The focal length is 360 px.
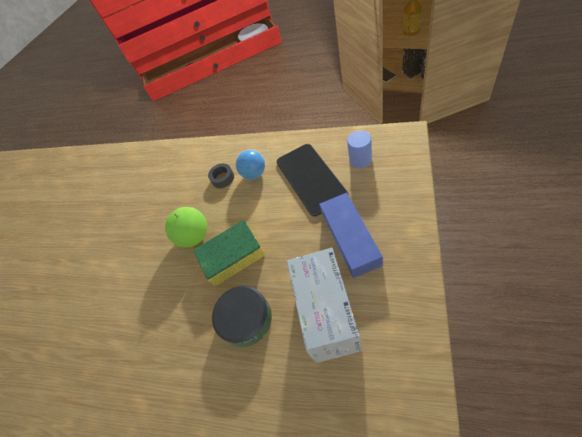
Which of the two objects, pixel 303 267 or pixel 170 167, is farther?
pixel 170 167

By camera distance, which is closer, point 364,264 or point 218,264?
point 364,264

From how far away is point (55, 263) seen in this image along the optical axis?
69.2 centimetres

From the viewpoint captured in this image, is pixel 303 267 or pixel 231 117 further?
pixel 231 117

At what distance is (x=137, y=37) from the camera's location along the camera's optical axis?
1.809m

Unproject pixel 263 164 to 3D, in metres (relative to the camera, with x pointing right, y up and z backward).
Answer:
(-0.051, 0.101, -0.671)

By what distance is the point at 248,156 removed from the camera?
2.152 feet

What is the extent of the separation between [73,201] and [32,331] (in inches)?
11.08

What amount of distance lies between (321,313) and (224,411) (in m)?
0.197

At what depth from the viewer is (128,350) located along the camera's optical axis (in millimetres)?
562

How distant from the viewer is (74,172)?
2.721ft

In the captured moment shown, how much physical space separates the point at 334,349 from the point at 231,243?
23.9 cm

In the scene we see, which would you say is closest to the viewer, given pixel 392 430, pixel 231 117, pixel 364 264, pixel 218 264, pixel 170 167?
pixel 392 430

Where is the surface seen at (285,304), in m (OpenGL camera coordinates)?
(-0.008, -0.132, -0.548)

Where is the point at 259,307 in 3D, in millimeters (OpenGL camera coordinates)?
(-46, -129, -516)

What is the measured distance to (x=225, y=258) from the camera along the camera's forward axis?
1.882 ft

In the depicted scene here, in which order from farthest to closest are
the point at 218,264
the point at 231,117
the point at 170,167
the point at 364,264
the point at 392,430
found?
the point at 231,117, the point at 170,167, the point at 218,264, the point at 364,264, the point at 392,430

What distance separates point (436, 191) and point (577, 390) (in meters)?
0.715

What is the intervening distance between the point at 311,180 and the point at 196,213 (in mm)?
215

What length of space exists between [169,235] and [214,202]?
0.390 ft

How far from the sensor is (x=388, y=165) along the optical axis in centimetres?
64.6

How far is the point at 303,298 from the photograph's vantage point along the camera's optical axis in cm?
46.3

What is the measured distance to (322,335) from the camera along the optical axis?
17.04 inches
